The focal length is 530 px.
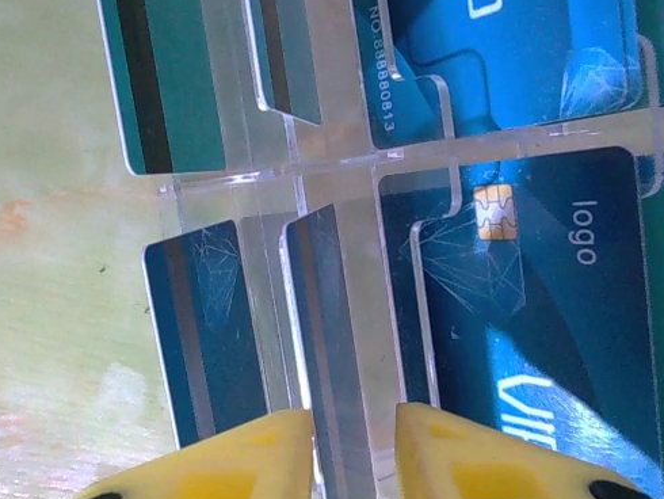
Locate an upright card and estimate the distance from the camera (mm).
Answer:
(320, 305), 111 mm

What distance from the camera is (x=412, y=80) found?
0.109 meters

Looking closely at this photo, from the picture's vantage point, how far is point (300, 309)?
0.098 metres

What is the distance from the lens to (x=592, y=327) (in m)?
0.095

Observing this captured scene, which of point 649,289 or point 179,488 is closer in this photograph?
point 179,488

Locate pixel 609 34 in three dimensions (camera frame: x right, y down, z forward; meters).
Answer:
(0.045, -0.035, 0.083)

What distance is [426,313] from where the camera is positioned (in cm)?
11.7

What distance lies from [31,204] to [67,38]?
4.7 centimetres

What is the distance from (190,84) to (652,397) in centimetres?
12.4

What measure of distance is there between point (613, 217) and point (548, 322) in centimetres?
2.4

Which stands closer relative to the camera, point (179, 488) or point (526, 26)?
point (179, 488)

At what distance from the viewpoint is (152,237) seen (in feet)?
0.508

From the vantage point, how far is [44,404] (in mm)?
152

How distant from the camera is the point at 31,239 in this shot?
0.147m

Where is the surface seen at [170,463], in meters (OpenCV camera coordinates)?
(-0.022, 0.029, 0.074)

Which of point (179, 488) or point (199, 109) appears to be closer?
point (179, 488)

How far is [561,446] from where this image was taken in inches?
4.10
